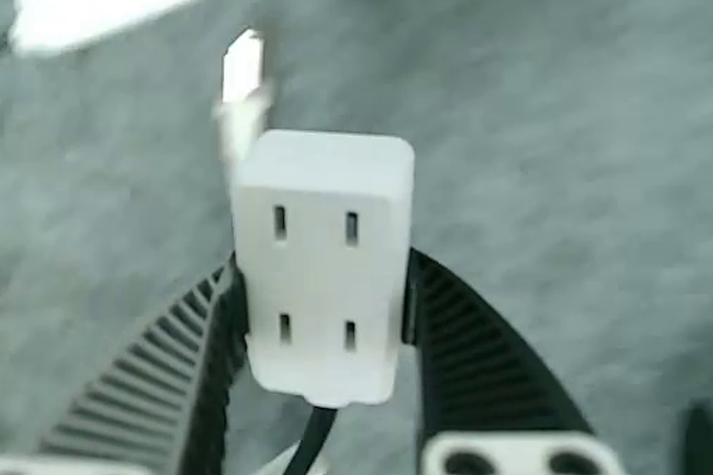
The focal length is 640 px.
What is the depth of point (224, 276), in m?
0.112
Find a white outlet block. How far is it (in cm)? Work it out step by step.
Pixel: (321, 201)
Edges: (239, 265), (405, 274)
Size in the image = sqrt((405 - 239)**2 + (274 - 265)**2) = 166 px
True size ~ 3.0 cm
Distance = focal length * true size / size in the image = 640 * 3.0 / 166 = 11.6 cm
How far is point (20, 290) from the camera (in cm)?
20.9
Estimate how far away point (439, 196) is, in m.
0.202
